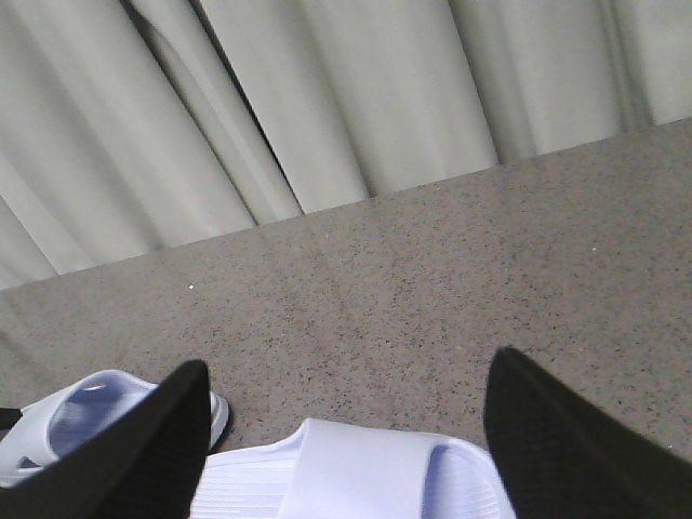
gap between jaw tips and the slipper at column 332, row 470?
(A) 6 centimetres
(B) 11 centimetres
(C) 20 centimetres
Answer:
C
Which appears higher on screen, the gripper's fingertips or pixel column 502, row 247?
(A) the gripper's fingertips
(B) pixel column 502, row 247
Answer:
B
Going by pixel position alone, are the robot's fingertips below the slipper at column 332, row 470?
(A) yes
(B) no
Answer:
B
